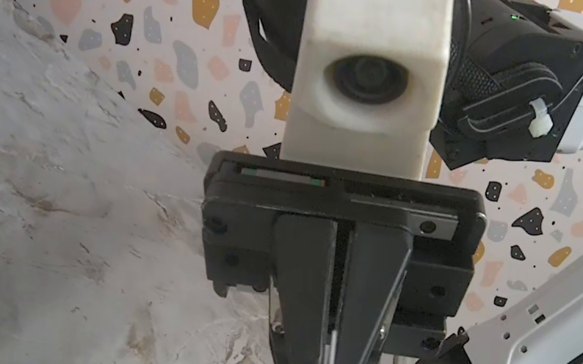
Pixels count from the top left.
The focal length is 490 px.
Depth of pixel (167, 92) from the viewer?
0.789 m
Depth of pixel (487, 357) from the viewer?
0.392 m
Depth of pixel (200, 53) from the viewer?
0.766 m
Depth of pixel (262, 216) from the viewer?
0.168 m
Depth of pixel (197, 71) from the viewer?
0.773 m
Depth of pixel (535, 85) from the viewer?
0.239 m
